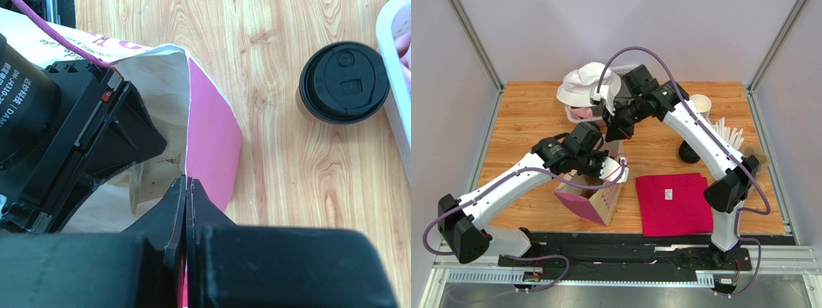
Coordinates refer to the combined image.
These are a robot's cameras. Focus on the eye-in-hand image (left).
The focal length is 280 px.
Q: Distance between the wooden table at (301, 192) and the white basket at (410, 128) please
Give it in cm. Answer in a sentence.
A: It comes to 15.4 centimetres.
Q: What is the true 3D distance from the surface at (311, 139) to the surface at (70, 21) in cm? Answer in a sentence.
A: They're about 41.9 centimetres apart.
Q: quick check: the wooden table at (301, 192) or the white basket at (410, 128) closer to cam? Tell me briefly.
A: The white basket, I think.
